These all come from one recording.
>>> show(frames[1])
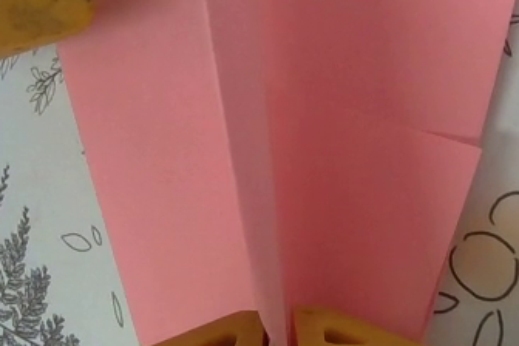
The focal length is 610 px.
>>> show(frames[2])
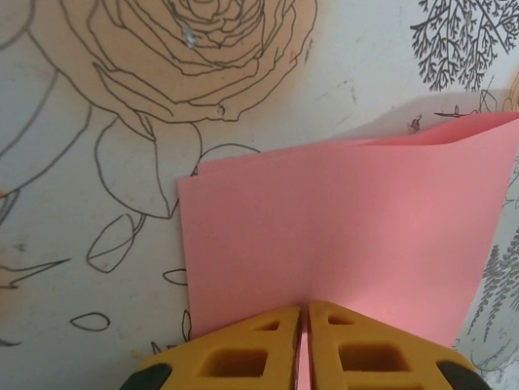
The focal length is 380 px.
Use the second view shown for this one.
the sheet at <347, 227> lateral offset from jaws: right 1.0 centimeters
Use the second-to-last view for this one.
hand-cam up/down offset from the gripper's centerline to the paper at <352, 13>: up 4.3 centimeters
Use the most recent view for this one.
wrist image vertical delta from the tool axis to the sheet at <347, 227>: up 2.5 centimeters
